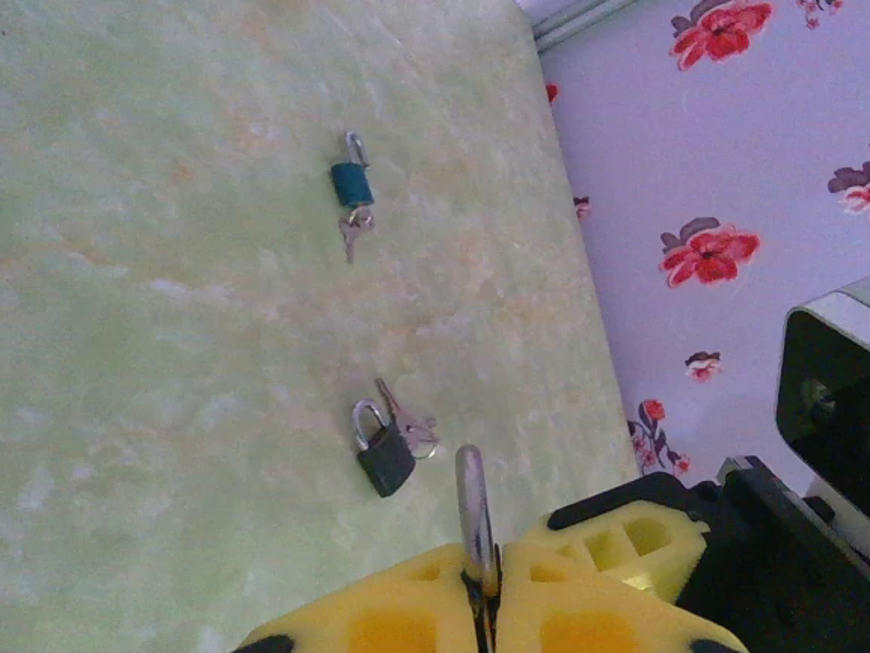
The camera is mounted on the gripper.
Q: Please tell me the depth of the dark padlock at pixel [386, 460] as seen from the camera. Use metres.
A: 0.319 m
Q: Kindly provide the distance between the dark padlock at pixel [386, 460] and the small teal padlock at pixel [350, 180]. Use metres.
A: 0.169 m
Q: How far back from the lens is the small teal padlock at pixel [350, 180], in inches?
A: 14.0 in
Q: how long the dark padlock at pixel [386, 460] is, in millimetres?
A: 50 mm
